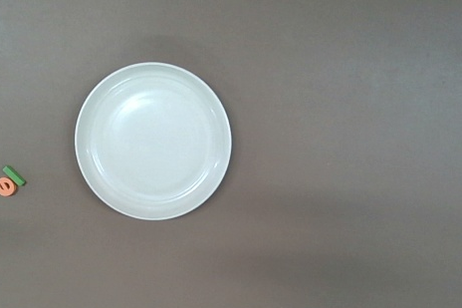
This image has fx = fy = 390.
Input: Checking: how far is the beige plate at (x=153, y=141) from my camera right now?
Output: 20.0 inches
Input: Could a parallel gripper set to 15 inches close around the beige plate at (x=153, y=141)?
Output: yes
